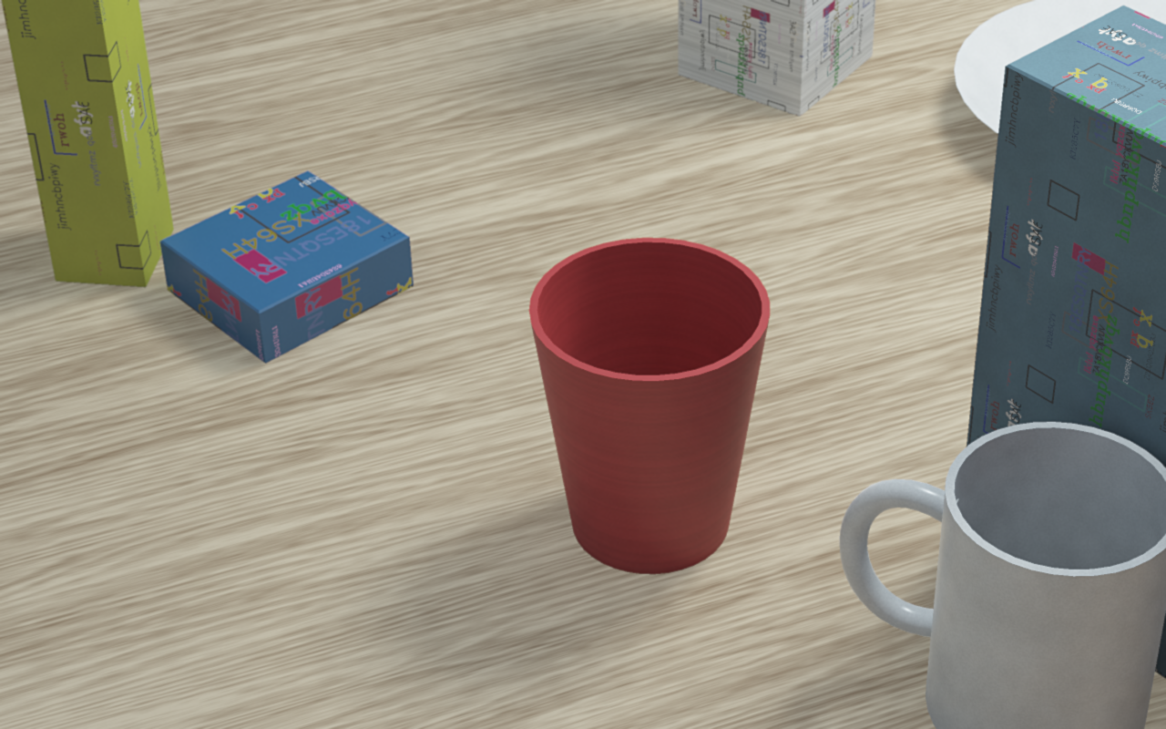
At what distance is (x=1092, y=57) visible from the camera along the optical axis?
0.779 metres

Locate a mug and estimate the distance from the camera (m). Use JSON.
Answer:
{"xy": [1023, 612], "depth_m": 0.763}

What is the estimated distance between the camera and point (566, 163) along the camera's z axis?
44.04 inches

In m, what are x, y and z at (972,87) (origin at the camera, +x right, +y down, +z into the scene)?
(0.185, -0.131, 1.126)

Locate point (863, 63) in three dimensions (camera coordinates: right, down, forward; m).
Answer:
(0.140, -0.150, 1.184)

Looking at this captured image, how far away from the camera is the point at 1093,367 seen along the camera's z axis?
805 mm

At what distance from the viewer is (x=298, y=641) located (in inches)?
34.22

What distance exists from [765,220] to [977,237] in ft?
0.313

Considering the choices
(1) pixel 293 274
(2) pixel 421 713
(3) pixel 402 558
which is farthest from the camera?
(1) pixel 293 274

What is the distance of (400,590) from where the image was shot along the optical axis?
88.9cm

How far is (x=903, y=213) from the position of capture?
3.543 ft

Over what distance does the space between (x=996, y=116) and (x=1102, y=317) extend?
1.106 ft

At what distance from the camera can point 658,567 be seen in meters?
0.891

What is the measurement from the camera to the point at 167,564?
0.903 metres

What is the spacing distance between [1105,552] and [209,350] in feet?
1.289

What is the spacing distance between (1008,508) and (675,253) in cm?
15.8

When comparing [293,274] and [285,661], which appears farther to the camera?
[293,274]

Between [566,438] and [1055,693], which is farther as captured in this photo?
[566,438]
